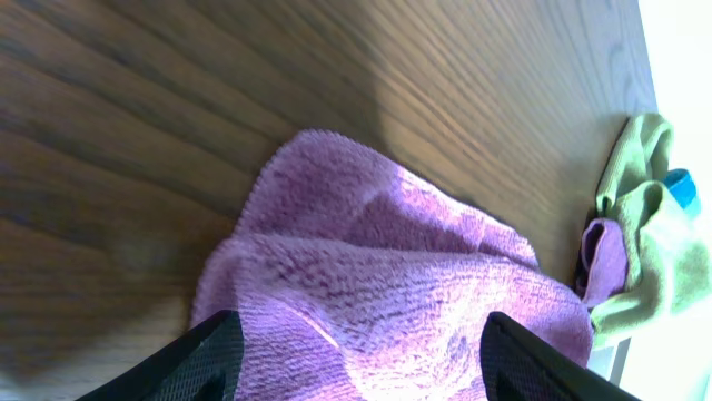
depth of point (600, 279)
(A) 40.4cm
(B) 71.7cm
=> (A)
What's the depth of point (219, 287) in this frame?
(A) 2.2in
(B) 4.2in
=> (B)
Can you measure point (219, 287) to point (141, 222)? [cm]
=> 2.8cm
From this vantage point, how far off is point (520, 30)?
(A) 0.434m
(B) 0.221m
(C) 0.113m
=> (B)
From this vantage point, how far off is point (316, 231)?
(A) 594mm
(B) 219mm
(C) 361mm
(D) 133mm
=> (D)
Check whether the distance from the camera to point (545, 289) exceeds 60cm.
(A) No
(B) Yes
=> (A)
